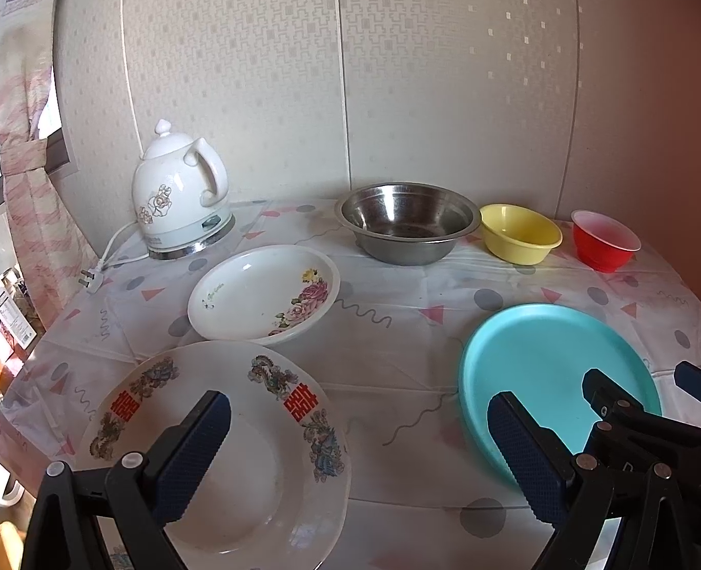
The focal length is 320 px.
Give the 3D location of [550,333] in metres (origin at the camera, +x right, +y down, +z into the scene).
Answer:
(0.191, 0.044, 0.254)

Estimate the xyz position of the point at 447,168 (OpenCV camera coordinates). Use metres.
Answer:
(0.159, -0.194, 0.480)

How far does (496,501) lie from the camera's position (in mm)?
147

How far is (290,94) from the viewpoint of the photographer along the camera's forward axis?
0.420 m

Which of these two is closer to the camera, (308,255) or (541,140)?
(308,255)

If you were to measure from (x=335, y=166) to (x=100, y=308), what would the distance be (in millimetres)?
421

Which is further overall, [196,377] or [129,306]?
[129,306]

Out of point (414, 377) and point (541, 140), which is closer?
point (414, 377)

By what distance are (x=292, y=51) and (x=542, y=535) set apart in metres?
0.608

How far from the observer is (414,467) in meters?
0.175

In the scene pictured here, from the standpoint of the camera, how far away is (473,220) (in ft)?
1.099

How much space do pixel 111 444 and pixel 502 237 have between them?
0.423 metres

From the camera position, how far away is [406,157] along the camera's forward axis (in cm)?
47.5

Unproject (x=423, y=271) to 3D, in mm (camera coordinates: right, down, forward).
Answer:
(81, -15, 344)

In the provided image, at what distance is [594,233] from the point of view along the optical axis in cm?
36.8

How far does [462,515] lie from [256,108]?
559 mm

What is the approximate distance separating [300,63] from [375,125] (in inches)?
6.18

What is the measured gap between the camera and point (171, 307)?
319mm

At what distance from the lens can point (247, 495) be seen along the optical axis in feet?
0.521

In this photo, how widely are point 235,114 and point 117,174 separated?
30.9cm

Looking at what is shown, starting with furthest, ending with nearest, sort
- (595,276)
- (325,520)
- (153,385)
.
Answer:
(595,276), (153,385), (325,520)

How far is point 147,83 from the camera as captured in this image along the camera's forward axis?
390mm

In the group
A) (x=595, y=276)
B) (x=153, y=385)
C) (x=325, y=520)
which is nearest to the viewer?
(x=325, y=520)
